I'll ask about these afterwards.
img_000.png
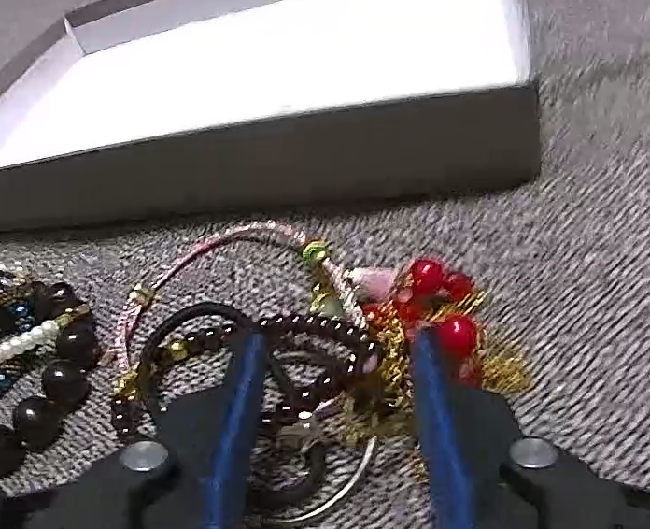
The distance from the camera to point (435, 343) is 115 mm.
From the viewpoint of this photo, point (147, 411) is 141 mm away.
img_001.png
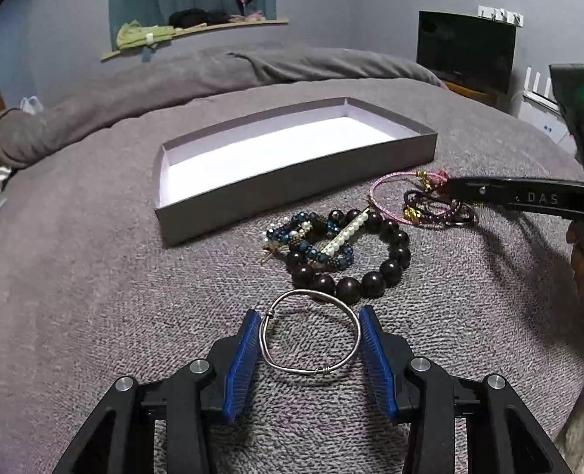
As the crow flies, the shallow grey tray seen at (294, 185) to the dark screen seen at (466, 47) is 1688 mm.
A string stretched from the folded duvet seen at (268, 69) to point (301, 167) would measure 665 mm.
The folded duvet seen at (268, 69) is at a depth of 687 mm.
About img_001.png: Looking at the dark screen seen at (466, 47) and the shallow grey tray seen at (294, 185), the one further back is the dark screen.
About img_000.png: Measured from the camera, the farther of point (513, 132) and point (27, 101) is point (27, 101).
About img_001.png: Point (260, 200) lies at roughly 209 mm from the camera.
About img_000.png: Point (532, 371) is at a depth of 125 mm.
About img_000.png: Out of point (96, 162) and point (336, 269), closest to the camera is point (336, 269).
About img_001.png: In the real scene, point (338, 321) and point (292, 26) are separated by 2649 mm, point to point.
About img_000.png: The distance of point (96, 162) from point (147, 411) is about 92 mm.
